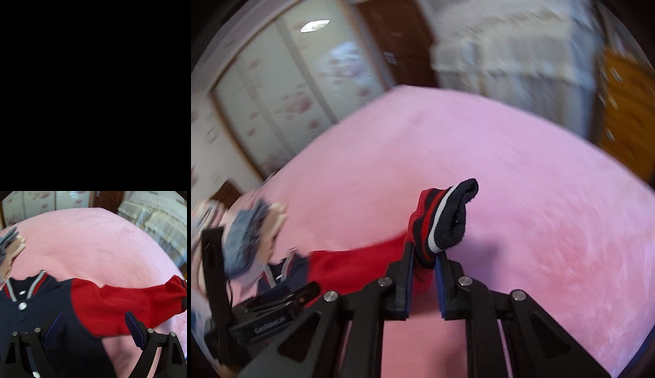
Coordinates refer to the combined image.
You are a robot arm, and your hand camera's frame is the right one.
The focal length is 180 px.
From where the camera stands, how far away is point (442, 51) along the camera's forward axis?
1185 millimetres

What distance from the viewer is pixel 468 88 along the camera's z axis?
113.6 centimetres

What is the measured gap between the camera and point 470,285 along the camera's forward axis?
0.239 feet

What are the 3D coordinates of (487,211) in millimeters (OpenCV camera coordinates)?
(79, 13, 211)

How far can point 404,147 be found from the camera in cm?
40.4

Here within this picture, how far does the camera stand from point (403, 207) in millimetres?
271

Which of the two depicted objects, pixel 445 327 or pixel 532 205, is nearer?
pixel 445 327

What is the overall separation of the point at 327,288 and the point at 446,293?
206mm

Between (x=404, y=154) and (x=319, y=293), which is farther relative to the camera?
(x=404, y=154)

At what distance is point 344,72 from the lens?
143.7 cm

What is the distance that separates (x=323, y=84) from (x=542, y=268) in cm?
222.1

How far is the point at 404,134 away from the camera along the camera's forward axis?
460mm

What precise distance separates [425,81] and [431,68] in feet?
0.81

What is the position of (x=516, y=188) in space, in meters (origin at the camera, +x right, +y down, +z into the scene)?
(0.124, -0.016, 0.213)

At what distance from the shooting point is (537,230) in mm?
167

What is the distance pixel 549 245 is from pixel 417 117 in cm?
49.7

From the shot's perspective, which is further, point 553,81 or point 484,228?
point 553,81
